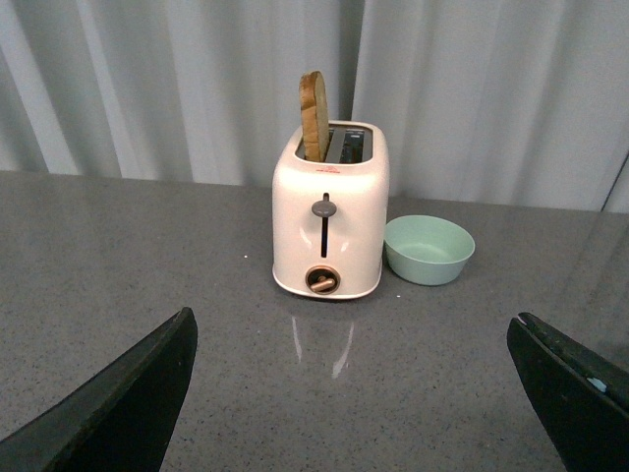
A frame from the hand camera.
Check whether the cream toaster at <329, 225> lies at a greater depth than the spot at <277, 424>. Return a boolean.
True
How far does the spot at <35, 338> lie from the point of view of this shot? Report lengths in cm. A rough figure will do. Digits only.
42
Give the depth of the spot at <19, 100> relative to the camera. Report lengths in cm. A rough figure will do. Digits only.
73
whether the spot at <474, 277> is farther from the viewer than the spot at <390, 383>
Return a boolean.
True
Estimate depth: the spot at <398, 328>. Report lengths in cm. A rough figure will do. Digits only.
44
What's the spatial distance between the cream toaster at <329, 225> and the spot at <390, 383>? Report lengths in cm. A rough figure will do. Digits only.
17
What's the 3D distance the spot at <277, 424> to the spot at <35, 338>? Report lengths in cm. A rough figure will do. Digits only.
29
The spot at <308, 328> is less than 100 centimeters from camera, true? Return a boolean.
True
